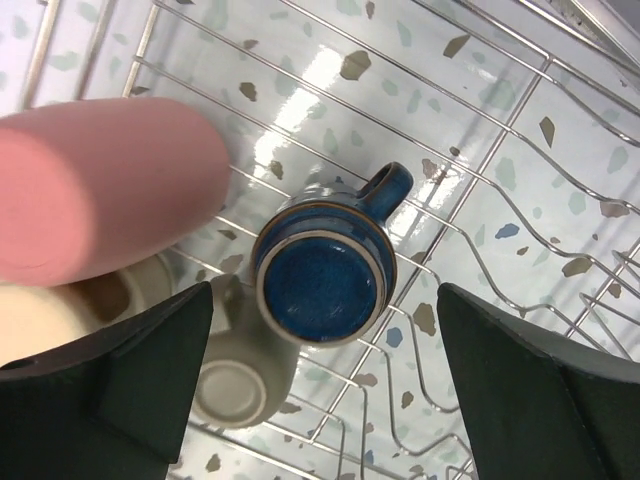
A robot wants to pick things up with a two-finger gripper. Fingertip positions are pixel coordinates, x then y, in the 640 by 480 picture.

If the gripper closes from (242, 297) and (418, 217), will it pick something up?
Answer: Yes

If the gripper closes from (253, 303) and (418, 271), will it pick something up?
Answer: Yes

